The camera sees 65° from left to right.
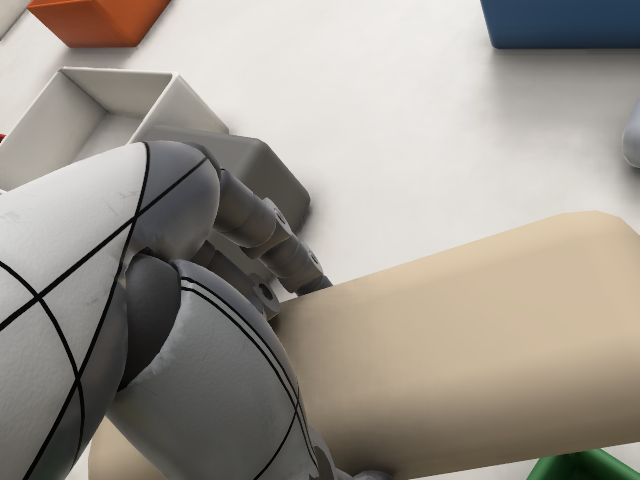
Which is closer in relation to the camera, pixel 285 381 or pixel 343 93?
pixel 285 381

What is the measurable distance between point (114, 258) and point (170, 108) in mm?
623

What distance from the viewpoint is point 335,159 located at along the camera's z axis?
0.618 metres

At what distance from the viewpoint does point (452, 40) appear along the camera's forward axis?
0.625m

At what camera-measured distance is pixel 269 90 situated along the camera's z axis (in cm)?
75.3

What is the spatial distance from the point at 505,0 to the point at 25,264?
56.2 cm

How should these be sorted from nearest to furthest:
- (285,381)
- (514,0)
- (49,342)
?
(49,342) → (285,381) → (514,0)

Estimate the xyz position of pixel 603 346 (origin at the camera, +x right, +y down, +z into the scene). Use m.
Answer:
(0.073, 0.028, 0.131)

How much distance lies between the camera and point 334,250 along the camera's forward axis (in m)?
0.550

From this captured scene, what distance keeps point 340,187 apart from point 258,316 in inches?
19.76

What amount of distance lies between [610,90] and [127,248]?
533 mm

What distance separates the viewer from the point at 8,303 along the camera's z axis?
61 mm

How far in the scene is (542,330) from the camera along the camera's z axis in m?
0.140

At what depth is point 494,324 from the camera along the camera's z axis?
0.147 meters

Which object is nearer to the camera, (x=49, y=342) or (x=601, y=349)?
(x=49, y=342)

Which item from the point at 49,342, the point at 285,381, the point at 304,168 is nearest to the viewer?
the point at 49,342

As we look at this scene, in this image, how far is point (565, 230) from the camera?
15.3 cm

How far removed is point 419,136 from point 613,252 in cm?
44.8

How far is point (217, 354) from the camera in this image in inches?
3.34

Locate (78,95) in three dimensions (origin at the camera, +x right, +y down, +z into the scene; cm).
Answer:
(-42.2, -25.3, 88.5)

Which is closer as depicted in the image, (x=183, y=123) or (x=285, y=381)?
(x=285, y=381)

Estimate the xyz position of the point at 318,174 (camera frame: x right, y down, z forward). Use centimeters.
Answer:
(-0.2, -8.0, 61.9)

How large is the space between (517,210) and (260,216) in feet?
1.210
